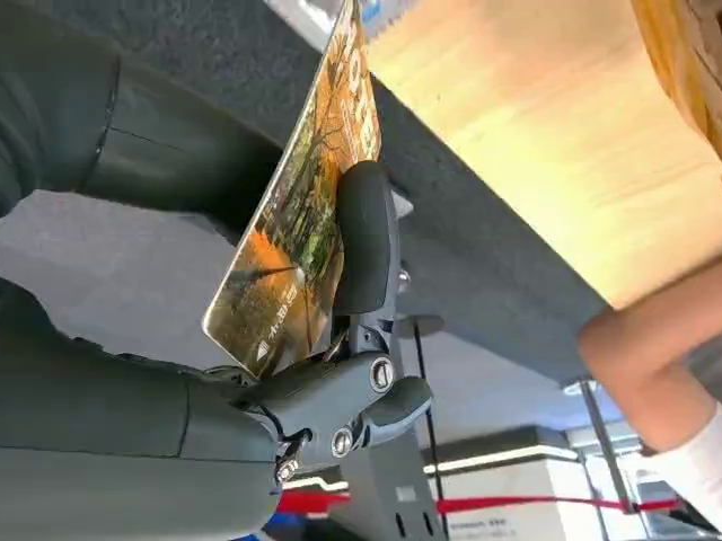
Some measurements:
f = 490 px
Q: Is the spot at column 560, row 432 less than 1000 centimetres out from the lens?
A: Yes
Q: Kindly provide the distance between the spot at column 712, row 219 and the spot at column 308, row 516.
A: Roughly 106.9 centimetres.
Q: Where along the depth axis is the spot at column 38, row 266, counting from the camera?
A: Its depth is about 173.6 centimetres.
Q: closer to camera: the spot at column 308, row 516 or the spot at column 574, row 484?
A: The spot at column 308, row 516, I think.
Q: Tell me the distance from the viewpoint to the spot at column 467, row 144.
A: Its depth is about 29.7 centimetres.
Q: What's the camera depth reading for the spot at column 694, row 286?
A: The camera is 48.5 centimetres from the spot at column 694, row 286.
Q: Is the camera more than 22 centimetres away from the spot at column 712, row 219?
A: Yes
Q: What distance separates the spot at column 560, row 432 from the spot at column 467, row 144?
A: Around 586.1 centimetres.
